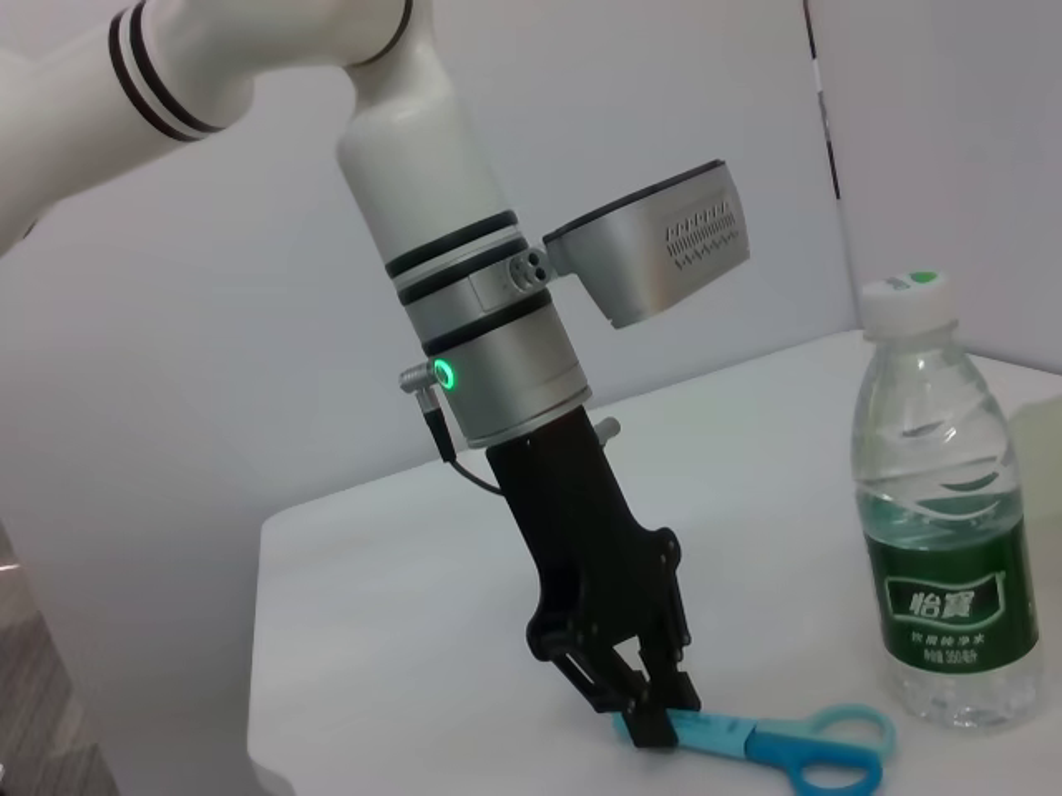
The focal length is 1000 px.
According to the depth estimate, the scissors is 41.4 cm from the camera.
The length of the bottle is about 18.1 cm.
